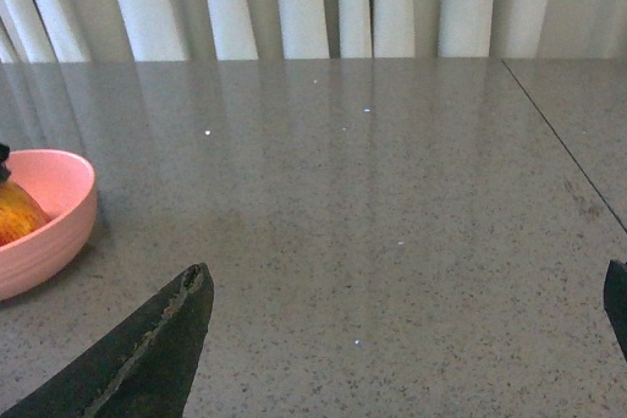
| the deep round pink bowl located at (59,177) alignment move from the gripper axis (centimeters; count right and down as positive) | [-23.2, 12.2] |
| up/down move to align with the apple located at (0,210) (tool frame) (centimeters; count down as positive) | 10.1 |
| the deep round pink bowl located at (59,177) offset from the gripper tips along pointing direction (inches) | 9.2 |
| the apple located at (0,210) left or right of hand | left |
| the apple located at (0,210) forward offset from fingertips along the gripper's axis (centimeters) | 16.3 |
